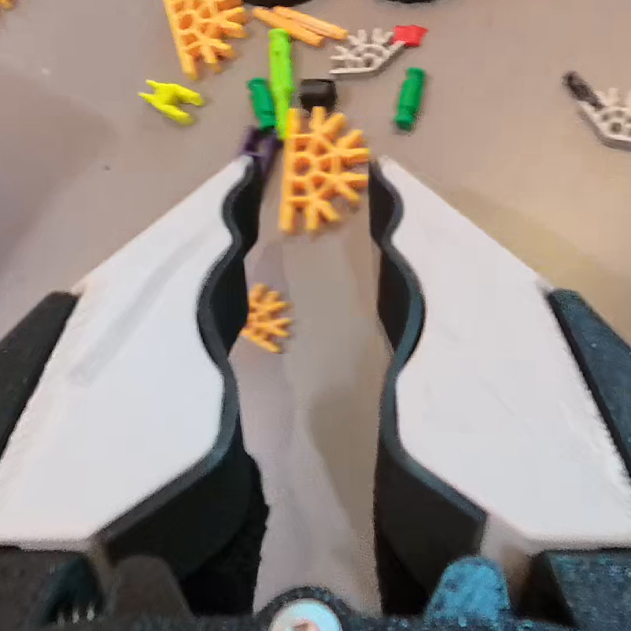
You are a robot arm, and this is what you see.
[request] Depth estimate for the spot at (234, 359), please. I need it in millimeters.
[reply] 176
[request] Compute the depth of the spot at (579, 128) in camera coordinates. I need it in millimeters.
[reply] 164
[request] Work out how far the spot at (581, 104) is from the spot at (603, 107). I need it in millimeters.
[reply] 6
[request] What's the as-the-crow-flies distance from the spot at (80, 411) to the spot at (422, 96) (millimeters)?
[reply] 137
[request] Depth reading at the spot at (603, 107) (millimeters)?
[reply] 162
